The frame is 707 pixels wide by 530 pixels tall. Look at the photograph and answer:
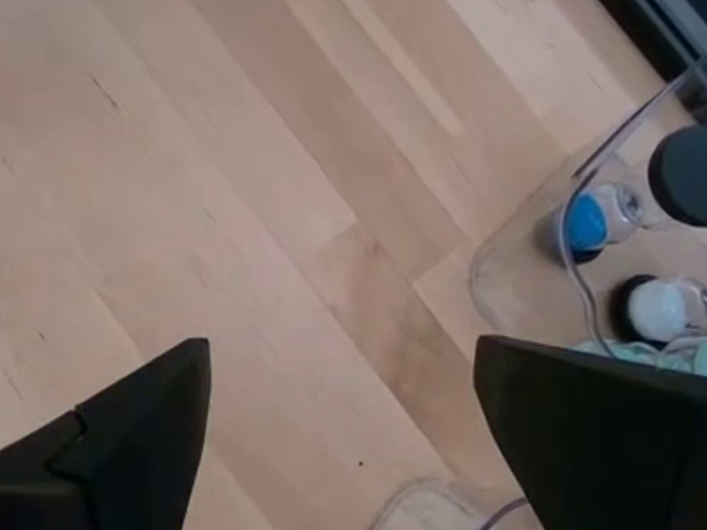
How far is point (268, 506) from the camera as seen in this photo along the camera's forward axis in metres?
0.29

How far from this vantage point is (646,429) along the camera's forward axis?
67mm

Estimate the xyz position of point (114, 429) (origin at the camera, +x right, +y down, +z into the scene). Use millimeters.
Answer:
(-29, 20, 66)

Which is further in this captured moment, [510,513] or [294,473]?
[510,513]

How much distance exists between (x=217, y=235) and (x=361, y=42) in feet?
0.50

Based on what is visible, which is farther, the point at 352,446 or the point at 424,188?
the point at 424,188

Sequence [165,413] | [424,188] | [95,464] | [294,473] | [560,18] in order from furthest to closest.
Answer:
[560,18]
[424,188]
[294,473]
[165,413]
[95,464]

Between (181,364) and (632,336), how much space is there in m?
0.34

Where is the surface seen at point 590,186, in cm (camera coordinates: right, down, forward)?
(14.4, -4.8, 36.4)

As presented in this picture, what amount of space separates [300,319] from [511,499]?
0.15 meters

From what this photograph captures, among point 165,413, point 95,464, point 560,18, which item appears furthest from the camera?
point 560,18

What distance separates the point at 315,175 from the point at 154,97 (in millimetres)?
101

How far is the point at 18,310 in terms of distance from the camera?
0.27m

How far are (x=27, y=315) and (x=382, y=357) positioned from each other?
0.19m

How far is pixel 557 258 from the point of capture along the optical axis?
0.36 metres

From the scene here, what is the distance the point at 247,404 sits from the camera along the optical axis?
0.29m

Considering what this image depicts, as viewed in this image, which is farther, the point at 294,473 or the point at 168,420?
the point at 294,473

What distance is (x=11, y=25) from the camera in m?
0.30

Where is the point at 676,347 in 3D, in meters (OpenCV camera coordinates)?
(0.152, 0.039, 0.284)

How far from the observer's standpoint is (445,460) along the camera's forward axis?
1.047 feet

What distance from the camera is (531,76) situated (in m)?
0.38

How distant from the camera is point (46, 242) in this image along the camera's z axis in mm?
282

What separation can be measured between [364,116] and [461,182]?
2.80 inches
